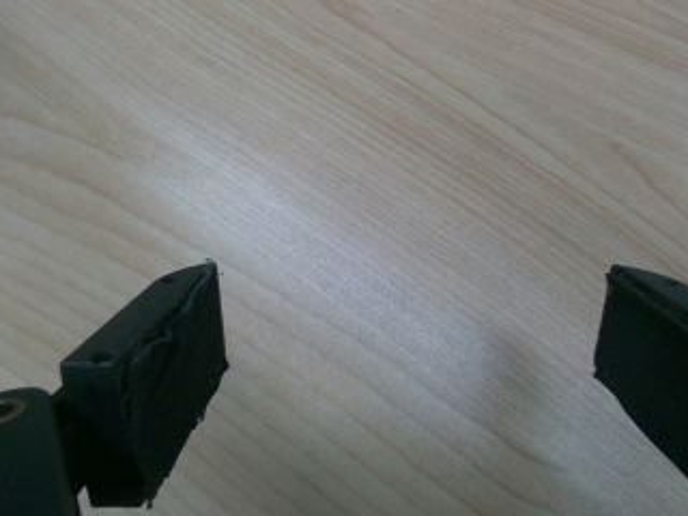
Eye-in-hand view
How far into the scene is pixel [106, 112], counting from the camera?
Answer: 16.2 cm
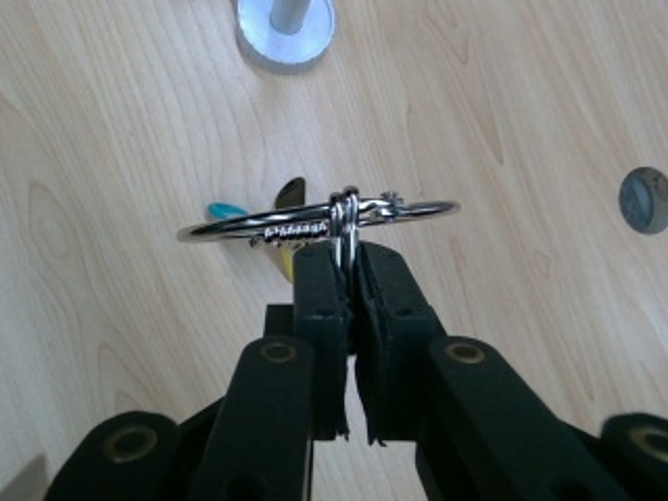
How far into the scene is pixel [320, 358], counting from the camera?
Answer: 7.8 cm
